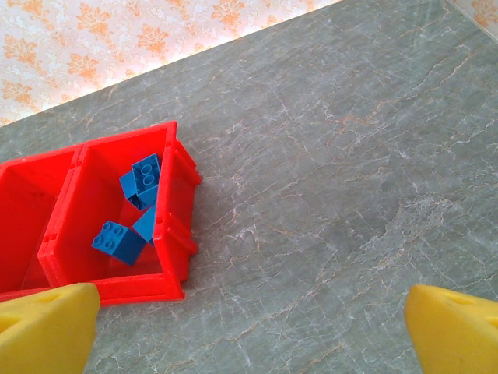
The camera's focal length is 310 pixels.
Give the horizontal direction the red tray located at (63, 192) has to move in to be centred in the image. Answer: right
Is the blue brick located at (117, 241) too wide to fit between the fingers when they open to 17 mm? Answer: yep
Right or left? Which way must the blue brick located at (117, 241) be moved for it to appear horizontally centred in the photo? Answer: right
